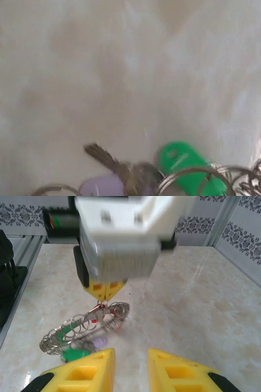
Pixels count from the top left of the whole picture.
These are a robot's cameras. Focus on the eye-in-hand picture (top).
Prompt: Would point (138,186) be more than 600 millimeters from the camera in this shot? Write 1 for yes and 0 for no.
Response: 0

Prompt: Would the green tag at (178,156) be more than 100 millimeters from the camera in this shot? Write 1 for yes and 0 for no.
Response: 1

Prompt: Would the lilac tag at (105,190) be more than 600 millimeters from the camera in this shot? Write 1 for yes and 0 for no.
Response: 0

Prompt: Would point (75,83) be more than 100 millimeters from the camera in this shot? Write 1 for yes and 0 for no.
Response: 1

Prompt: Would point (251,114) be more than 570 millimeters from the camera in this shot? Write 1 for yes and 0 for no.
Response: 0

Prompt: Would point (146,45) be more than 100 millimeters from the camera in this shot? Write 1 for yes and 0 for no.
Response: 1

